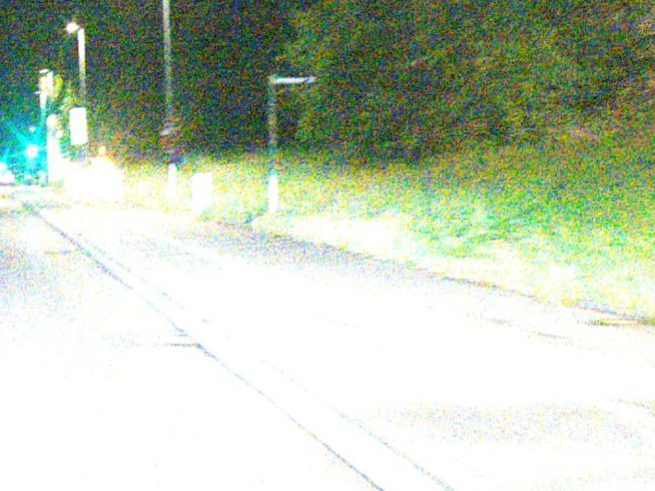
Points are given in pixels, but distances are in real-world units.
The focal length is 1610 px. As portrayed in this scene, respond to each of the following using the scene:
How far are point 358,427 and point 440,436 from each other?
56 centimetres

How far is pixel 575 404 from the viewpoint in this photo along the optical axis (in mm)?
9750

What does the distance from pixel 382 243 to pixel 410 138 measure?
60.7 feet

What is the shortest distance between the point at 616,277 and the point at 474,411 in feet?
18.2

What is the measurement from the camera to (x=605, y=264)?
51.4ft

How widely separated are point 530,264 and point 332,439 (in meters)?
7.78

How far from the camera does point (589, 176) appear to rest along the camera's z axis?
2086cm

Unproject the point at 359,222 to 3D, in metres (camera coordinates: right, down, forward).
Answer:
(0.47, -0.34, 24.27)

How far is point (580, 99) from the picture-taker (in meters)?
42.5

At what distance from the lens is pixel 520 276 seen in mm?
16551

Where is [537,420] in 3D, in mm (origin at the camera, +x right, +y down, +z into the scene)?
(1158, 925, 9288)

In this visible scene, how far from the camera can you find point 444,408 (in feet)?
32.0

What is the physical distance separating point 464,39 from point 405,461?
32.1m

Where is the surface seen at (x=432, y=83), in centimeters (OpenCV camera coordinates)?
(262, -390, 4121)

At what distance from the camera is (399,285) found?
1841 centimetres

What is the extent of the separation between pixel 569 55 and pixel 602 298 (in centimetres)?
2829

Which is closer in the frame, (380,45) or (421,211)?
(421,211)

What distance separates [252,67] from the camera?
71693 mm

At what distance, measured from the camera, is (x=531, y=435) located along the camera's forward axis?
347 inches
